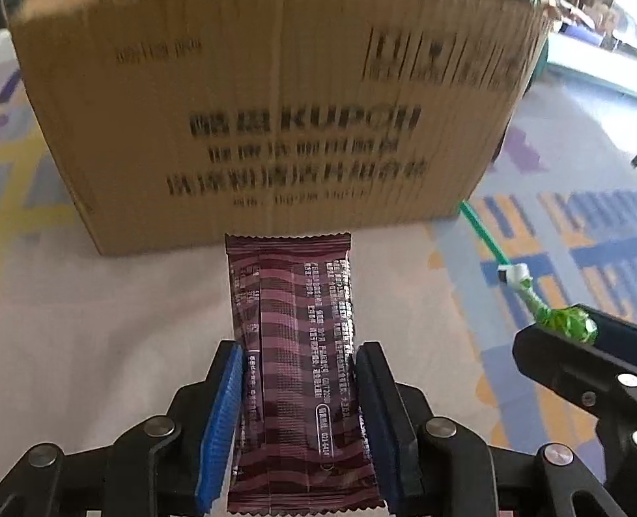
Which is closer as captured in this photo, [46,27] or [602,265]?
[46,27]

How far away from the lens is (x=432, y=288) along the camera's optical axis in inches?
8.95

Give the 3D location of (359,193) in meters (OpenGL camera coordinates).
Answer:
(0.022, 0.035, -0.213)

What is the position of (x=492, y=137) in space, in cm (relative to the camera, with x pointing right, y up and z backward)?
(9.5, 6.5, -19.6)

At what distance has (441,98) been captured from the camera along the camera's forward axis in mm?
167

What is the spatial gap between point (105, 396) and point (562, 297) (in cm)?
27.9

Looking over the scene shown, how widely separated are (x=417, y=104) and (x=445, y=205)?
8.9 cm

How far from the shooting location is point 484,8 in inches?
5.07

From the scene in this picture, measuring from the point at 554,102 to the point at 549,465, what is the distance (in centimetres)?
46.1

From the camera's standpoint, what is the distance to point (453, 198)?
23.5 cm

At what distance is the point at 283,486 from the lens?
0.105 m

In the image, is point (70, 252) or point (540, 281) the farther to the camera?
point (540, 281)

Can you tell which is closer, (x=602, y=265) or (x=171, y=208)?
(x=171, y=208)

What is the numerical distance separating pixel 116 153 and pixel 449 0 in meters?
0.152

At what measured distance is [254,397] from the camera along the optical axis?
0.117 metres

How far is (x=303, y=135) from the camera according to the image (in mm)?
171

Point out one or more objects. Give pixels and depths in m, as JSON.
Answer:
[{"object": "bench", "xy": [43, 330], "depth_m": 0.183}, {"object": "nearby cardboard box", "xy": [284, 96], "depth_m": 0.151}, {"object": "maroon snack bar", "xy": [297, 330], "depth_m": 0.130}]

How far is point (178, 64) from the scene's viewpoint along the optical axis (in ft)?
0.419
